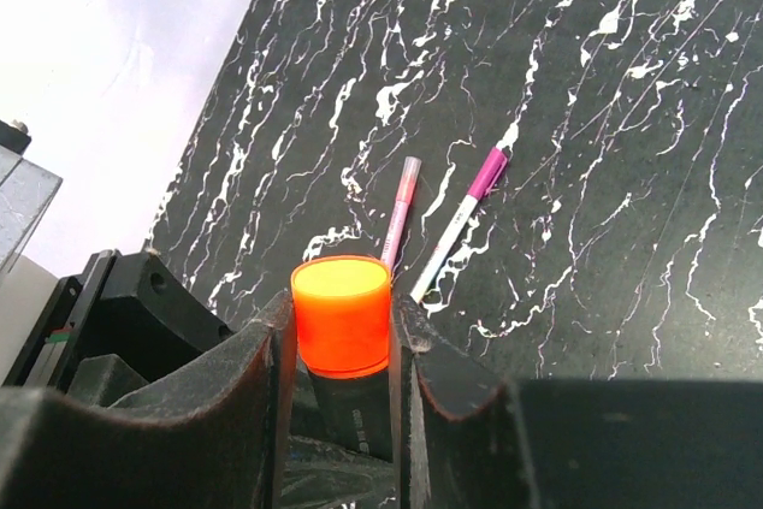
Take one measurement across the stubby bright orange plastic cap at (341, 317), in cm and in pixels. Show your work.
True size ≈ 3.5 cm
Edge pixels: (341, 256), (341, 378)
Size in the image = 378 - 256 = 122 px
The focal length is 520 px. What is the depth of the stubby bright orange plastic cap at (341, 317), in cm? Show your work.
Distance from the camera = focal length × true size / size in the image = 520 × 3.5 / 122 = 14.9 cm
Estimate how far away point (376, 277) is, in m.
0.140
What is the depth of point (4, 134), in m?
0.127
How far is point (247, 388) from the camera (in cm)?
9.5
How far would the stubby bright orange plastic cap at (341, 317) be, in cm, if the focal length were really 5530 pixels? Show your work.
Distance from the camera = focal length × true size / size in the image = 5530 × 3.5 / 122 = 158.6 cm
